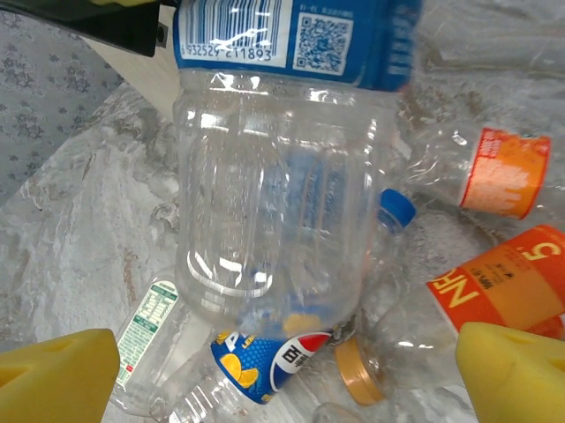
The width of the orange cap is 0.6 inches.
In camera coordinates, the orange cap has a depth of 8.0 inches.
